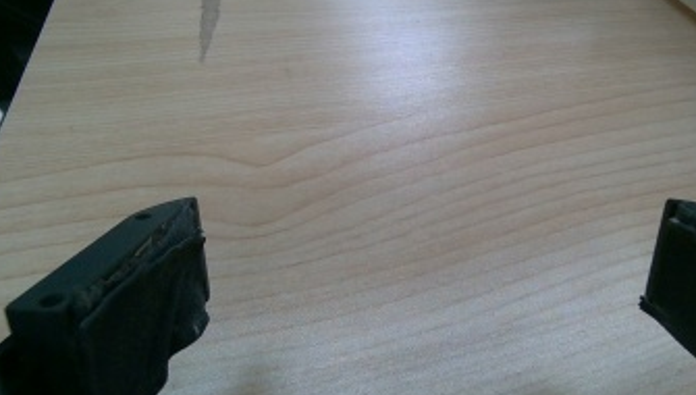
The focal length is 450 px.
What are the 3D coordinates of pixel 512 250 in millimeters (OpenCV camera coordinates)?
(50, 16, 133)

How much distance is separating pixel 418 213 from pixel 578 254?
0.050m

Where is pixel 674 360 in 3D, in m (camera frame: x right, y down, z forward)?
(0.085, 0.043, 0.110)

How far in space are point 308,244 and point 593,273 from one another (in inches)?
3.34

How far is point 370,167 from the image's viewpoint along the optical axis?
0.155 metres

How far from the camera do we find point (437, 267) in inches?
5.10

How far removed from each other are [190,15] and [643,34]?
0.715ft

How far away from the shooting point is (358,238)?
13.7cm

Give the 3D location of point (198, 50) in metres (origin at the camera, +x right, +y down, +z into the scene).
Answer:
(-0.064, -0.063, 0.200)

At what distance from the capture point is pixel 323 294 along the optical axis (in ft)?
0.409

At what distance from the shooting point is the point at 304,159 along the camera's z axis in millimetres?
158

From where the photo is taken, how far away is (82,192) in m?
0.150

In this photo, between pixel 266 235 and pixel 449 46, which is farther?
pixel 449 46

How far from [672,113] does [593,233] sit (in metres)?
0.080

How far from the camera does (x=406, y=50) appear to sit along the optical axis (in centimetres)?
20.0

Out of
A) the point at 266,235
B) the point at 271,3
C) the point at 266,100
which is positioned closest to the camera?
the point at 266,235

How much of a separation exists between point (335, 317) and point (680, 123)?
15.6 cm

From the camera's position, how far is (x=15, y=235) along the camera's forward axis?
14.0cm

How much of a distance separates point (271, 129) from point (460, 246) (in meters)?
0.081

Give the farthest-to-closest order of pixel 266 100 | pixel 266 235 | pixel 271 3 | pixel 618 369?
pixel 271 3, pixel 266 100, pixel 266 235, pixel 618 369

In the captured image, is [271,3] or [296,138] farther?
[271,3]

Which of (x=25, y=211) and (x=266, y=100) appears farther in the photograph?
(x=266, y=100)

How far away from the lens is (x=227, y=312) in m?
0.122
